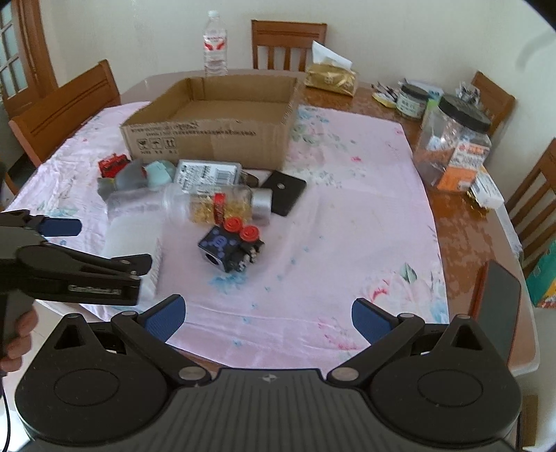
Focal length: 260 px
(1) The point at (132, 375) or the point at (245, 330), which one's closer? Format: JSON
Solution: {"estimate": "point at (132, 375)"}
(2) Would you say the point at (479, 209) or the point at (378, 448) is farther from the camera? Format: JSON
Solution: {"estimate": "point at (479, 209)"}
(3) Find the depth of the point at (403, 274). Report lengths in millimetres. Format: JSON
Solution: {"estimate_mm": 256}
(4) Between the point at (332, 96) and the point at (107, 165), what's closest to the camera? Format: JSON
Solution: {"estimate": "point at (107, 165)"}
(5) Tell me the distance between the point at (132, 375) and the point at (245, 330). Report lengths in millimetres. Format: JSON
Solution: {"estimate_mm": 179}
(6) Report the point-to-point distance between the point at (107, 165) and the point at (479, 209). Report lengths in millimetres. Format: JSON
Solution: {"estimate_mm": 610}
